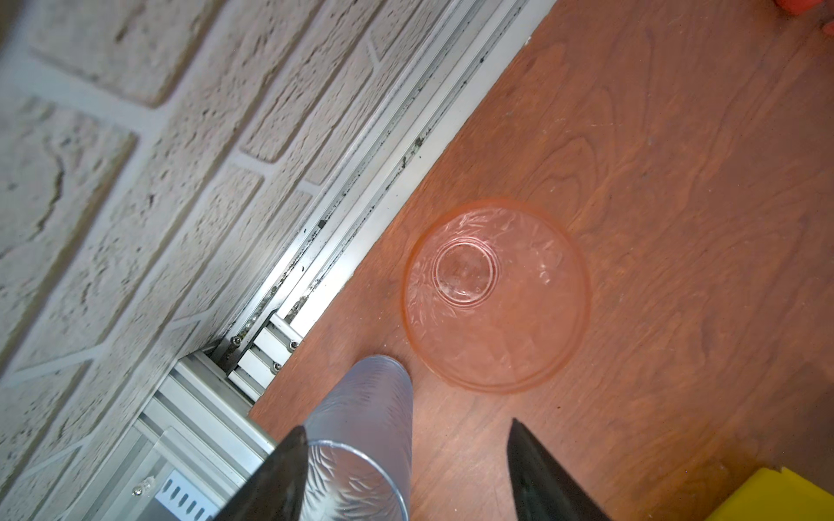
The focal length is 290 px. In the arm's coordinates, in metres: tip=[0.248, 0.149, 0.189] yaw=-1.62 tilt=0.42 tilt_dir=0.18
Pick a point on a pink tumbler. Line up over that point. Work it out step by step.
Pink tumbler: pixel (496, 295)
Going straight down, the gripper lands at: (426, 317)
Error right in the image ≈ 0.064 m
Error up in the image ≈ 0.020 m
Image right, in the arm's axes = (cos(yaw), sin(yaw)) = (cos(-1.62), sin(-1.62)) = (-0.049, -0.999)
Image up, in the arm's axes = (-sin(yaw), cos(yaw)) = (0.999, -0.049)
Move = error right · image right + error up · image up = 0.064 · (-0.049, -0.999) + 0.020 · (0.999, -0.049) = (0.017, -0.065) m
Target = tip + move = (0.248, 0.149) + (0.017, -0.065) = (0.265, 0.084) m
Distance to move = √(0.017² + (-0.065)²) = 0.067 m
Lined up already (within 0.02 m)? 0.067 ≥ 0.02, so no
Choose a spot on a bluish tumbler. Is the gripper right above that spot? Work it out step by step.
Bluish tumbler: pixel (361, 446)
Going straight down, the gripper lands at: (426, 317)
Error right in the image ≈ -0.028 m
Error up in the image ≈ -0.035 m
Image right, in the arm's axes = (cos(yaw), sin(yaw)) = (cos(-1.62), sin(-1.62)) = (-0.049, -0.999)
Image up, in the arm's axes = (-sin(yaw), cos(yaw)) = (0.999, -0.049)
Move = error right · image right + error up · image up = -0.028 · (-0.049, -0.999) + (-0.035) · (0.999, -0.049) = (-0.034, 0.030) m
Target = tip + move = (0.248, 0.149) + (-0.034, 0.030) = (0.214, 0.179) m
Distance to move = √((-0.034)² + 0.030²) = 0.045 m
Lined up (within 0.02 m)? 0.045 ≥ 0.02, so no
